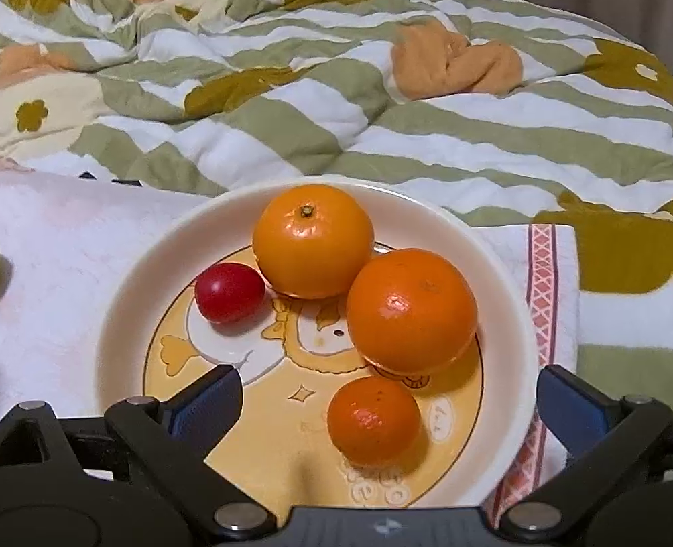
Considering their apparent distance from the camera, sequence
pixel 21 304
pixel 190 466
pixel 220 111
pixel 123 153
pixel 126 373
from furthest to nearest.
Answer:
pixel 220 111 > pixel 123 153 > pixel 21 304 > pixel 126 373 > pixel 190 466

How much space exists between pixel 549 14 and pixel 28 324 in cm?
110.1

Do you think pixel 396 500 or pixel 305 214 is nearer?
pixel 396 500

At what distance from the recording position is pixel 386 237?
27.0 cm

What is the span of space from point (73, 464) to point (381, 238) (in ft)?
0.719

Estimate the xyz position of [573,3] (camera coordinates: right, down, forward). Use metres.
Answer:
(0.606, -0.706, 1.067)

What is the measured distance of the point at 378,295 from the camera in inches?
8.32

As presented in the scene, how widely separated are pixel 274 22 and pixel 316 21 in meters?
0.082

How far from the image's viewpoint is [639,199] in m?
0.538

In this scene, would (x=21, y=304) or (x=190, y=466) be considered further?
(x=21, y=304)

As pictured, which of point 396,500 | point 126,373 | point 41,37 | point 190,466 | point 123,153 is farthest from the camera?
point 41,37

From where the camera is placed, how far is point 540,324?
0.244 m

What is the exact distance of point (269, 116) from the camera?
609 millimetres

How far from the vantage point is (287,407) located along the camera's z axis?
0.728 ft

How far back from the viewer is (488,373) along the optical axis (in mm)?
219

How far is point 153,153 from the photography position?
0.579 metres

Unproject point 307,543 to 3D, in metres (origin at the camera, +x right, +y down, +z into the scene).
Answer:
(-0.004, 0.032, 0.054)

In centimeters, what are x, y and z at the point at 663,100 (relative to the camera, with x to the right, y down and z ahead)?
(54.5, -29.1, 67.9)

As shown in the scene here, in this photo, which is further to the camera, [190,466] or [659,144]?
[659,144]

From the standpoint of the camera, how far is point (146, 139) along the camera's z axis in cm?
68.2

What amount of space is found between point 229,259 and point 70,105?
656 millimetres

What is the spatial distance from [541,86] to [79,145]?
0.728 m

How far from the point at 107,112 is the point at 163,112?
0.350 feet
